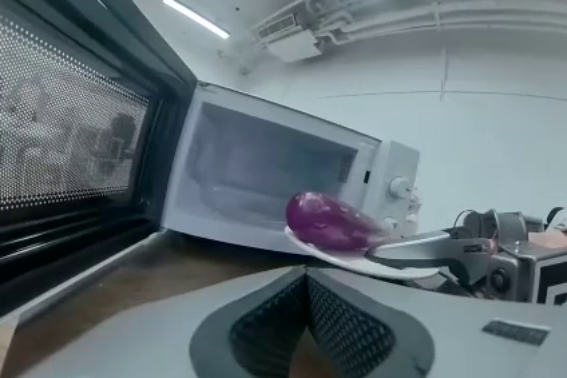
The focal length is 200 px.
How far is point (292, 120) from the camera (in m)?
0.322
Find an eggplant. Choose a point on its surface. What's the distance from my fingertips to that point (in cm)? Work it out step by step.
Where the fingertips would meet: pixel (325, 256), depth: about 11.0 cm
Eggplant: pixel (330, 222), depth: about 16.7 cm
Forward = object depth - fingertip depth = 16.7 - 11.0 = 5.7 cm
Right of the fingertips: about 0.8 cm
Down from the fingertips: about -0.4 cm
Straight-line distance = sqrt(forward^2 + right^2 + down^2) = sqrt(5.7^2 + 0.8^2 + (-0.4)^2) = 5.8 cm
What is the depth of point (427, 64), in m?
2.029
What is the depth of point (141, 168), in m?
0.204
